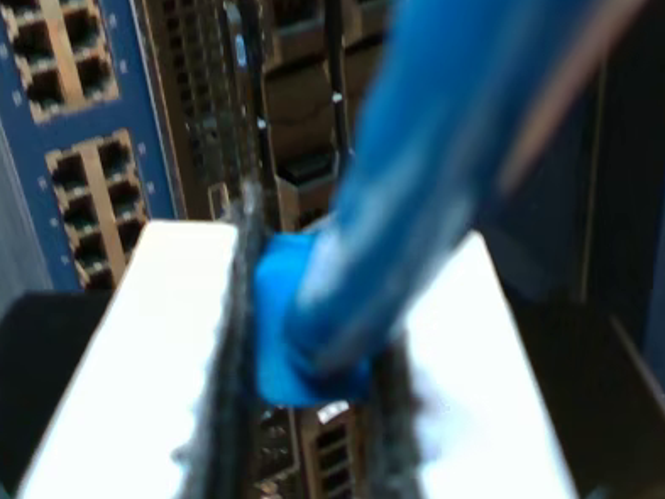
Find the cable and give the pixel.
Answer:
(464, 93)

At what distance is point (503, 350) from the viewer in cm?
8.4

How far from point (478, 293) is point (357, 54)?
251mm

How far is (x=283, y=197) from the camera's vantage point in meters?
0.355

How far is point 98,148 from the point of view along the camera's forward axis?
30.7cm

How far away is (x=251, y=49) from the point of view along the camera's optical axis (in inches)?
12.40

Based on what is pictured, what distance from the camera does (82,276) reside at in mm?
324

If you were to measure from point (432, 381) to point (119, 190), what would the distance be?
0.250m

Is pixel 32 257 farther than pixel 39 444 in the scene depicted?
Yes

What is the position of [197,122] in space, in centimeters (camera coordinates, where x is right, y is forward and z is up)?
(-4.2, 31.9, 3.9)

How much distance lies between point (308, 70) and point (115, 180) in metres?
0.070

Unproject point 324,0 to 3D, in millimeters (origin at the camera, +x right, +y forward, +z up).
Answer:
(-3, 318, 76)

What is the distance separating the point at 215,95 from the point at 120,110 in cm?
3.0

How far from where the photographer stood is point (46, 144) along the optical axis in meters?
0.298

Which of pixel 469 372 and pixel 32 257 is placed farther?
pixel 32 257

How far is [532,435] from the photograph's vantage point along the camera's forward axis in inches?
2.90

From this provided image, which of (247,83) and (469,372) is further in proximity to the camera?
(247,83)

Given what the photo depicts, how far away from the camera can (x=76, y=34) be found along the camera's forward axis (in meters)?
0.287
